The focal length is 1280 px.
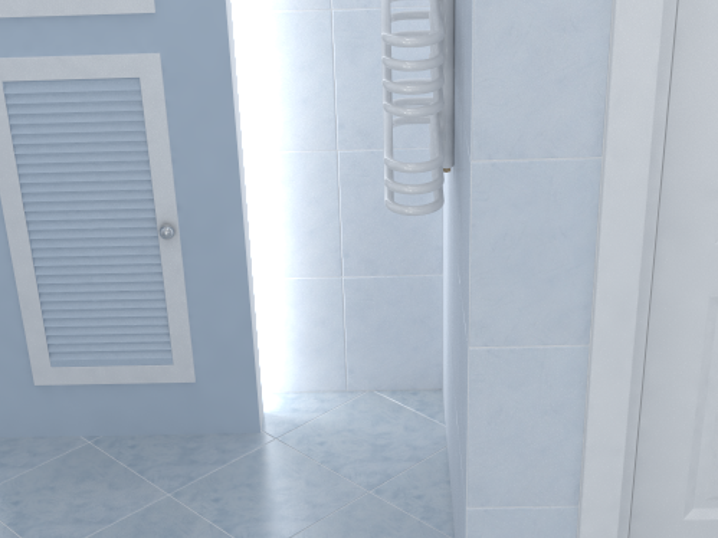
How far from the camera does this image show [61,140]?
9.39 feet

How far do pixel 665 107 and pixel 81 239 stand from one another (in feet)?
4.80

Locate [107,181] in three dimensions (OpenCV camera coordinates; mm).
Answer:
(-571, -196, 2909)

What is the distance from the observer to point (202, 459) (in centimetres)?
308

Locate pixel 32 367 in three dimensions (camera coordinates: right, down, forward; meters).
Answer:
(-0.80, 0.24, 3.11)

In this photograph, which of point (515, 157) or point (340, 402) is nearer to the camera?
point (515, 157)

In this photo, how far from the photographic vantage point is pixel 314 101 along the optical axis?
3.03 metres

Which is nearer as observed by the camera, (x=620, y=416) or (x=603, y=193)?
(x=603, y=193)

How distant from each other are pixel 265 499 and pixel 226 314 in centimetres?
45

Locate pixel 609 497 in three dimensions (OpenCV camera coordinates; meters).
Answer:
(0.45, 0.41, 2.27)

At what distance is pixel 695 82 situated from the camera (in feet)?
6.84

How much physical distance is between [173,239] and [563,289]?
114cm

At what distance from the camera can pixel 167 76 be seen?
2804 mm

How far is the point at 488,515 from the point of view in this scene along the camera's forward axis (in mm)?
2313

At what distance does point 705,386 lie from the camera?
7.64ft

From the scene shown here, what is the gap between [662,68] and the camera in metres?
2.03

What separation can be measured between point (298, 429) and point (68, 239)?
0.74 metres

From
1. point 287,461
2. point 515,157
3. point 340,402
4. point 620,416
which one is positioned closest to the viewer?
point 515,157

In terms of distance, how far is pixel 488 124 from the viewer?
2001mm

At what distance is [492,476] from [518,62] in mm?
753

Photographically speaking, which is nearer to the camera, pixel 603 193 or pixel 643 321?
pixel 603 193

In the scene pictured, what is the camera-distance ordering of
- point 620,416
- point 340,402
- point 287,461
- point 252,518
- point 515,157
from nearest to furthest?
point 515,157
point 620,416
point 252,518
point 287,461
point 340,402

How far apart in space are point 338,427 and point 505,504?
3.12ft
